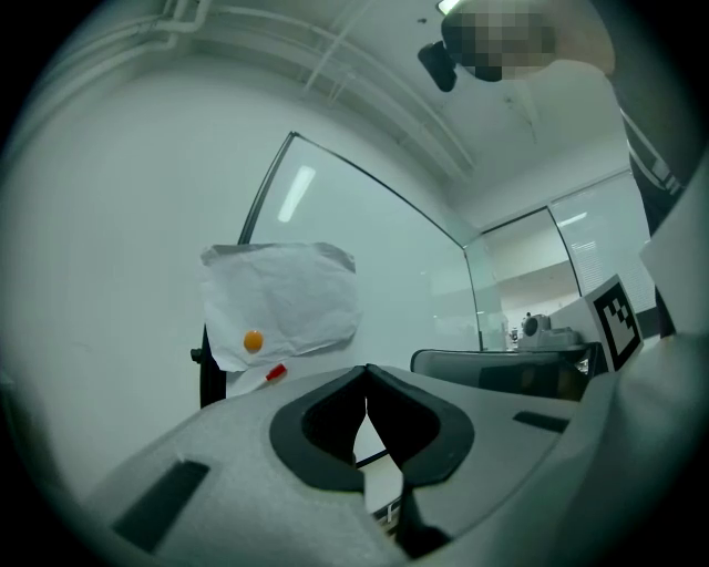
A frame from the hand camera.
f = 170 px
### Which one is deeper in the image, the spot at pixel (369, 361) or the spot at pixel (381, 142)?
the spot at pixel (381, 142)

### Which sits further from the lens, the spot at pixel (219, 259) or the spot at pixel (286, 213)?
the spot at pixel (286, 213)

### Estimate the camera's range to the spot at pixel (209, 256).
8.6 in

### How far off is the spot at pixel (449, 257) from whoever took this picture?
33.3 in

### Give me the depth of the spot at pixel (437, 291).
25.6 in

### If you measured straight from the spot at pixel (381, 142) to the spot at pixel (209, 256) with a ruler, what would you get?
84.7 in

